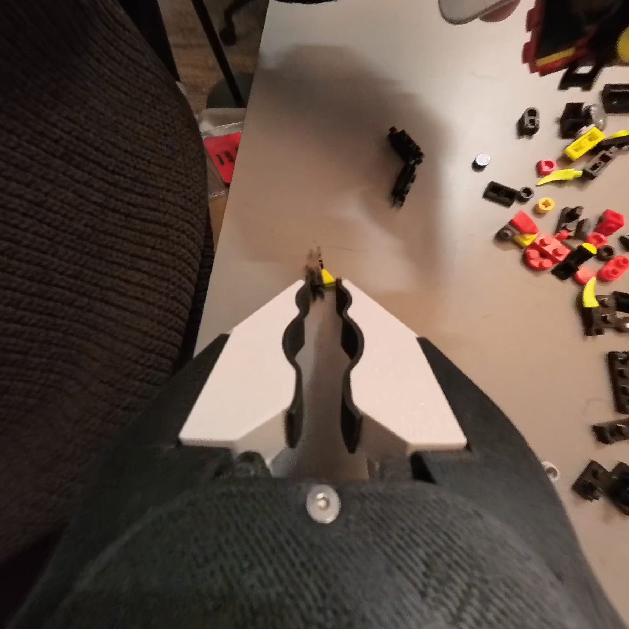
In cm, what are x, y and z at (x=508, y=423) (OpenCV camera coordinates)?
(4.6, 2.6, 6.7)

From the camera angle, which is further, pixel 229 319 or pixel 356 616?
pixel 229 319

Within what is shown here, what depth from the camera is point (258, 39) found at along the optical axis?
3.369 feet

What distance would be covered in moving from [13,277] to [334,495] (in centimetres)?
12.6

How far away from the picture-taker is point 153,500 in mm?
56

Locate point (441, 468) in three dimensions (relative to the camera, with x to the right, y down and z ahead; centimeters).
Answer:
(2.6, 3.1, 5.9)

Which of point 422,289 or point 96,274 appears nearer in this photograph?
point 96,274

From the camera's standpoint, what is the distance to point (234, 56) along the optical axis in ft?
3.361

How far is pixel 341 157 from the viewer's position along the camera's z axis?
0.168 metres

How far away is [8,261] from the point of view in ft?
0.329

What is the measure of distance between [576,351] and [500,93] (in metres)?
0.155

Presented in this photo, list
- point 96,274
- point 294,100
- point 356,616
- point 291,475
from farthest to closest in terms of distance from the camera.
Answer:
point 294,100
point 291,475
point 96,274
point 356,616

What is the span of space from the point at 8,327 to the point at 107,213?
54 millimetres

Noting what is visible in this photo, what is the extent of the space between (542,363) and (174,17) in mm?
1663

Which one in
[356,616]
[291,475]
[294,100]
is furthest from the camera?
[294,100]

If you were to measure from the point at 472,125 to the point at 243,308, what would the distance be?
0.171 m

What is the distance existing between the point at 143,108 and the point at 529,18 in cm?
15.1

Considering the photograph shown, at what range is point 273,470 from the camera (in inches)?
5.69

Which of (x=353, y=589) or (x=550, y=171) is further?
(x=550, y=171)

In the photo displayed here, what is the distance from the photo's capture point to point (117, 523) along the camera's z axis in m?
0.053

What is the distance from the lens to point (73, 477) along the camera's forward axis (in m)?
0.128

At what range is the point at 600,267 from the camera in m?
0.143

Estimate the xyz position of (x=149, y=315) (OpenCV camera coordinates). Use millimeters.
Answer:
(-79, 0, 141)
